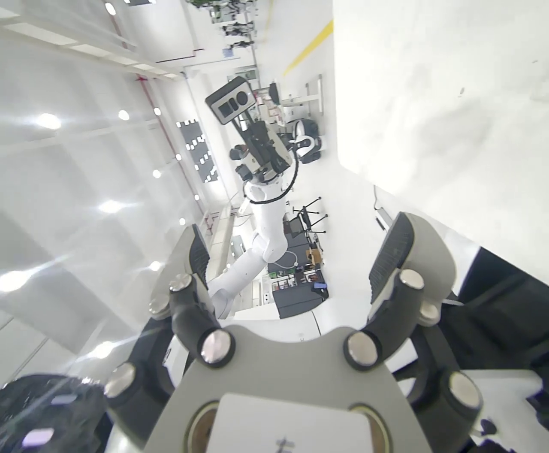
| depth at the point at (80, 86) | 4.23 metres. |
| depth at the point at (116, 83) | 5.09 metres. |
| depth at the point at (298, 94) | 3.61 metres. |
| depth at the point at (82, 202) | 3.75 metres. |
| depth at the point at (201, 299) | 0.08 metres. |
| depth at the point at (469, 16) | 0.24 metres. |
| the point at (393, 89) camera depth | 0.39 metres. |
